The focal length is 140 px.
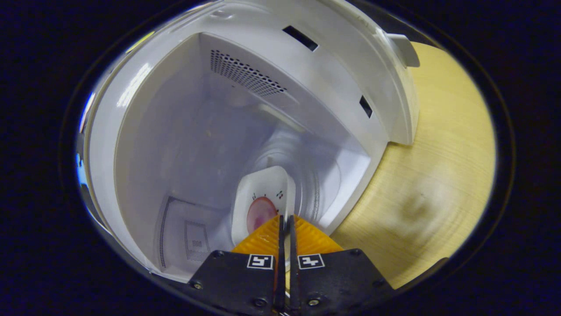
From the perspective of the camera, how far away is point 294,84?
0.06 m

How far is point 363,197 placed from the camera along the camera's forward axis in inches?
5.78

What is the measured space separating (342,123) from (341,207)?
0.09m

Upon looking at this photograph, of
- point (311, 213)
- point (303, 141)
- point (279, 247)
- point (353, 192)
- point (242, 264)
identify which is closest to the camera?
point (242, 264)

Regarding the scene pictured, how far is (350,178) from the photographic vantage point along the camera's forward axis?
13.1 centimetres

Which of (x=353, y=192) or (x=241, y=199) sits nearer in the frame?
(x=353, y=192)

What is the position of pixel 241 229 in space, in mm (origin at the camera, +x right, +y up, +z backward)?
(-65, -125, -199)

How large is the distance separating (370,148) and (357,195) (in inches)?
2.38

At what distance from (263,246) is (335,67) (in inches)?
5.51

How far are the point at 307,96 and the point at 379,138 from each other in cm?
9.4

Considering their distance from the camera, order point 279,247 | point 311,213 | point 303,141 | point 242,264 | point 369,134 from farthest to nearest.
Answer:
point 303,141, point 311,213, point 369,134, point 279,247, point 242,264

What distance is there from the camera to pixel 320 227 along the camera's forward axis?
135mm

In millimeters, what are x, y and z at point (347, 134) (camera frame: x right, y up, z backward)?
(50, 23, -97)

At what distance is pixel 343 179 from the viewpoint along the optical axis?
0.14m

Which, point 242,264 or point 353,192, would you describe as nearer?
point 242,264

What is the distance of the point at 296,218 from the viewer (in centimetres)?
13.1

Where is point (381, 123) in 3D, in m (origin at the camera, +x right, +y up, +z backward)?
(0.096, 0.042, -0.107)

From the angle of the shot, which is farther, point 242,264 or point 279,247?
point 279,247

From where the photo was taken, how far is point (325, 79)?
0.209 ft

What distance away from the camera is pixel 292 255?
7.0 centimetres

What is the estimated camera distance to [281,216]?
137 mm

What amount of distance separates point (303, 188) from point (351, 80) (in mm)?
144

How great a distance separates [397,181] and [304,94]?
0.482 feet
